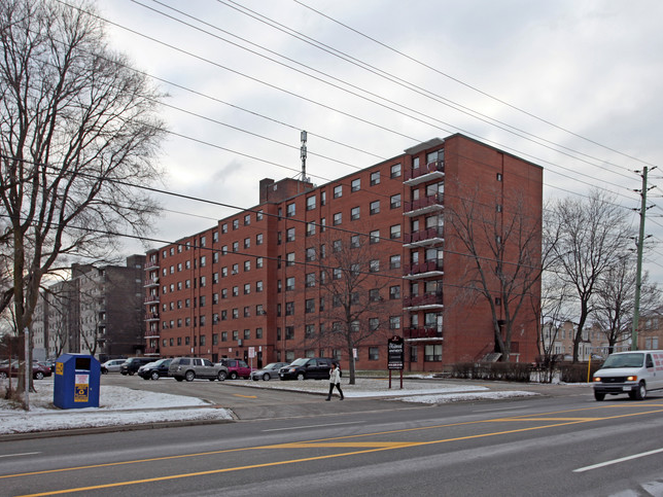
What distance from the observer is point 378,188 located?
58.2 meters

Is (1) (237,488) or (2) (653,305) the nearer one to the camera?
(1) (237,488)

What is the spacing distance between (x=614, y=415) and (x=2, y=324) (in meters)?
65.5

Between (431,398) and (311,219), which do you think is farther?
(311,219)

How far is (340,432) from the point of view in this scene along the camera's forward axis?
13328 mm

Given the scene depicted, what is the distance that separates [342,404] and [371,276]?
25.3m

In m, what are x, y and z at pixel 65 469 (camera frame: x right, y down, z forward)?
(-4.10, 3.41, 9.07)

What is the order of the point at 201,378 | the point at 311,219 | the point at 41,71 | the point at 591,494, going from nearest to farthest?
the point at 591,494 < the point at 41,71 < the point at 201,378 < the point at 311,219

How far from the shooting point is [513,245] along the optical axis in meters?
52.7

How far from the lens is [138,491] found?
7197mm

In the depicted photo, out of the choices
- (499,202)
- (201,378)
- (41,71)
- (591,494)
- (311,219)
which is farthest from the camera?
(311,219)

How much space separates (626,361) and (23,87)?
2506 cm

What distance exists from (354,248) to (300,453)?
24.7 meters

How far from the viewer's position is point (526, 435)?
1193cm

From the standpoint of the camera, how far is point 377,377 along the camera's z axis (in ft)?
144

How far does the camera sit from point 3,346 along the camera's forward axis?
2864 centimetres

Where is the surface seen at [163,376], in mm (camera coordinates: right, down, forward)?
(-12344, 9362, 43178)

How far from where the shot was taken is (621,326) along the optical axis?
54.6m

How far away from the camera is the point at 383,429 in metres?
13.7

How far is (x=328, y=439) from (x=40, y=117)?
691 inches

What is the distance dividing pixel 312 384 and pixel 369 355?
81.7ft

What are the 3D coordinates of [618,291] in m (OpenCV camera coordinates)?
(25.25, 3.81, 51.86)
